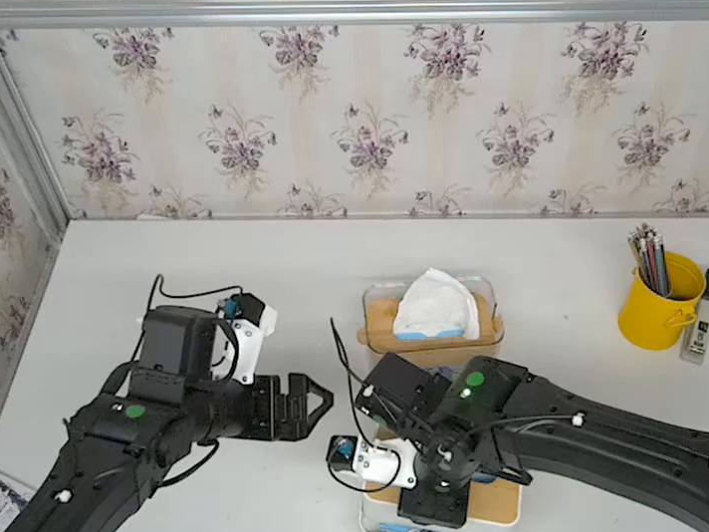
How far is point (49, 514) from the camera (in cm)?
49.3
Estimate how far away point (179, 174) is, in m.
1.209
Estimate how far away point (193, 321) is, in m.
0.641
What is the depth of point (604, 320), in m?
1.108
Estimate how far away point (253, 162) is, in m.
1.195
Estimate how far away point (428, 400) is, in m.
0.646
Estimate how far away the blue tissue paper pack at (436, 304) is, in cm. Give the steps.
Endpoints: (397, 304), (475, 304)
Actual size ≈ 10.4 cm
Size in pixels = 475 - 397 = 78 px
Focal length ≈ 730 px
Distance = focal length × actual size / size in pixels = 730 × 10.4 / 78 = 97.3 cm
